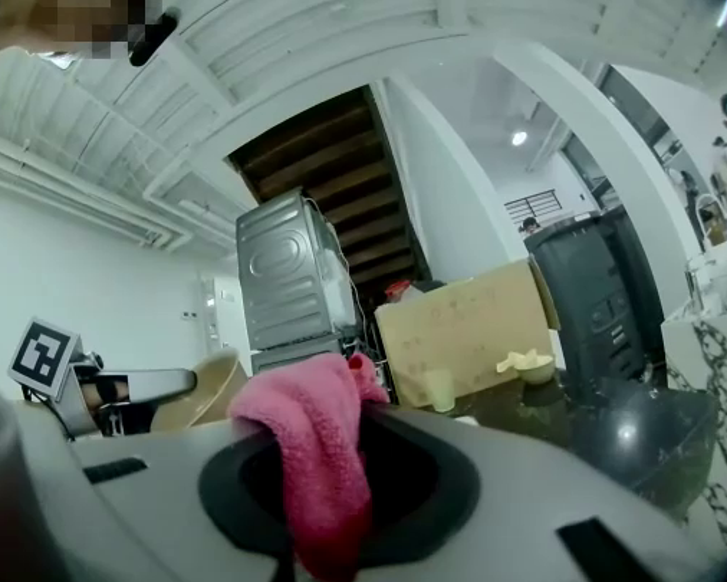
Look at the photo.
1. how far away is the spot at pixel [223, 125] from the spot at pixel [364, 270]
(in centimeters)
approx. 195.7 centimeters
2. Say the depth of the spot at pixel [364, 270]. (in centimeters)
approx. 253.7 centimeters
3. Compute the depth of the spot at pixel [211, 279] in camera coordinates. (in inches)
approx. 93.9 inches
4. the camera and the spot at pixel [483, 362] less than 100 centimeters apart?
yes
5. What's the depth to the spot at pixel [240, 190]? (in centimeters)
approx. 167.6 centimeters
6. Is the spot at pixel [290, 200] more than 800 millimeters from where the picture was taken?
yes
